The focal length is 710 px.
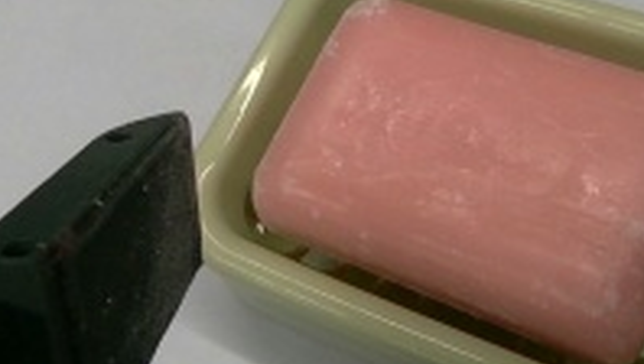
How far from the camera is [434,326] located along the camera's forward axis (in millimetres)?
130

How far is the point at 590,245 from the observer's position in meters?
0.116

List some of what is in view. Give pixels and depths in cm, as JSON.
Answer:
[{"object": "pink soap bar", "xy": [483, 177], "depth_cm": 12.4}]

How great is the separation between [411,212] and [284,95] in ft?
0.169

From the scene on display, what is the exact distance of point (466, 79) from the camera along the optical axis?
13.2cm

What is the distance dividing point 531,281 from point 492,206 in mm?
14

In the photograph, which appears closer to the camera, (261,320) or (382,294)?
(382,294)

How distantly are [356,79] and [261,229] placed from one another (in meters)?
0.039

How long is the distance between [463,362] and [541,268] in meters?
0.023

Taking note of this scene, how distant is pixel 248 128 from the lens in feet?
0.517

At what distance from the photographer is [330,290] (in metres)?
0.137

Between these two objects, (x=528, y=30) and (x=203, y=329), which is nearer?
(x=528, y=30)

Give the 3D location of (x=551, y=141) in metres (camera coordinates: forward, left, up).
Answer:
(0.123, -0.041, 0.007)

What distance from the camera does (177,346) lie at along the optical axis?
0.573 feet

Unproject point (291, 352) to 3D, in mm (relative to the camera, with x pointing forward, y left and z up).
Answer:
(167, 6, -39)

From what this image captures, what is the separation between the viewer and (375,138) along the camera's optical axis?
0.132m

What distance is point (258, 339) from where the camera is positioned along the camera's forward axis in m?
0.170

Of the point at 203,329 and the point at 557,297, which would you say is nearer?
the point at 557,297
